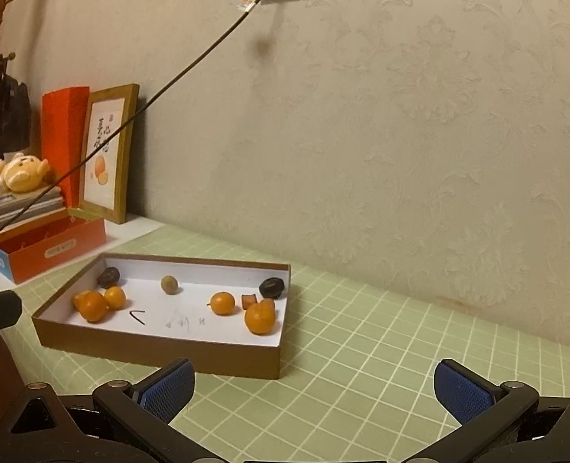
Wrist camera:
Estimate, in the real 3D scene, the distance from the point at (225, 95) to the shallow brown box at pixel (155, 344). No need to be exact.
20 inches
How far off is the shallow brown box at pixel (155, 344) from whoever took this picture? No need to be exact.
Roughly 15 inches.
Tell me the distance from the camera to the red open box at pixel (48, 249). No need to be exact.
About 23 inches.
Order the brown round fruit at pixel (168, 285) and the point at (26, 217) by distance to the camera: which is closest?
The nearer one is the brown round fruit at pixel (168, 285).
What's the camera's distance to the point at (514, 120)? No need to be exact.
It's 17 inches away.
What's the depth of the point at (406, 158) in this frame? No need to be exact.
21 inches, roughly.
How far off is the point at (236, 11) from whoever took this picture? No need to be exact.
Maybe 25 inches.
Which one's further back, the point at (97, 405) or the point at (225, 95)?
The point at (225, 95) sits farther back.
